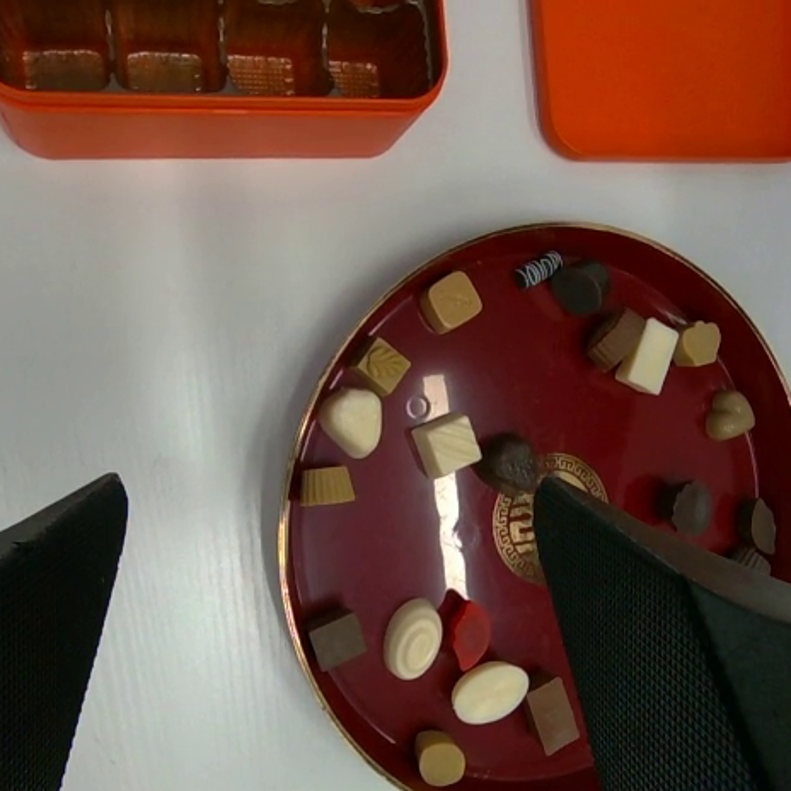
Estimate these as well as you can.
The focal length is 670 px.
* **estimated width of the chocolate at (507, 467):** 2.9 centimetres
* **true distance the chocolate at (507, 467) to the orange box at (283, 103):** 19.5 centimetres
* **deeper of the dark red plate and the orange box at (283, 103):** the dark red plate
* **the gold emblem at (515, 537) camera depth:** 34.7 centimetres
